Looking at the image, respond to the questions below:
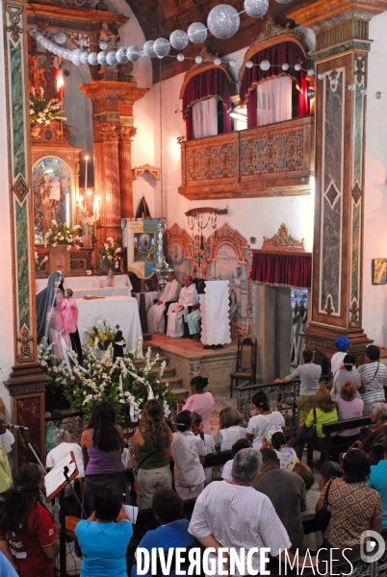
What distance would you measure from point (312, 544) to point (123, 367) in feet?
12.5

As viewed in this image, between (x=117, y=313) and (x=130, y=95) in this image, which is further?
(x=130, y=95)

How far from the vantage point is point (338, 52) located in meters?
10.5

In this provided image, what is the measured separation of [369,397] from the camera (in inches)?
347

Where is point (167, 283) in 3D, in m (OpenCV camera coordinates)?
(-0.59, -0.12, 16.17)

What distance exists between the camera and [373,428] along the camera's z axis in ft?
22.9

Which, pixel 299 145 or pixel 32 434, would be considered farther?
pixel 299 145

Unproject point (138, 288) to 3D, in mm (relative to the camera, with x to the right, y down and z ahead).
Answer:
(-1323, 12, 16641)

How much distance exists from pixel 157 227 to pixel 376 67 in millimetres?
7024

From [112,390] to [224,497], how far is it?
5191 mm

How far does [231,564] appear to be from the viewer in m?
3.99

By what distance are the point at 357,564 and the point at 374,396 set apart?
15.3 feet

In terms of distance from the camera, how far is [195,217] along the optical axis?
52.6 ft

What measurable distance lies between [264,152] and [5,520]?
32.9ft

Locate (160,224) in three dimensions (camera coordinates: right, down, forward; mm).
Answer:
(-766, -1477, 16062)

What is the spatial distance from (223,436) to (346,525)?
2.21 m

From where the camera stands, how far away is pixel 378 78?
10562 mm

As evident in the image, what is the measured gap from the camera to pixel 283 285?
12703 millimetres

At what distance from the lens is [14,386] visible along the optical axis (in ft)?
27.0

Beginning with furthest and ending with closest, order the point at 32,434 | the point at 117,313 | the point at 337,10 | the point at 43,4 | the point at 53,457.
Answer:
the point at 43,4
the point at 117,313
the point at 337,10
the point at 32,434
the point at 53,457

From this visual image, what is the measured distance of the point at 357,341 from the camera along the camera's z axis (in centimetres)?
1061

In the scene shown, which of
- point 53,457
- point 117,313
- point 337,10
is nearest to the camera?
point 53,457

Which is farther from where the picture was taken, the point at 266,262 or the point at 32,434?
the point at 266,262
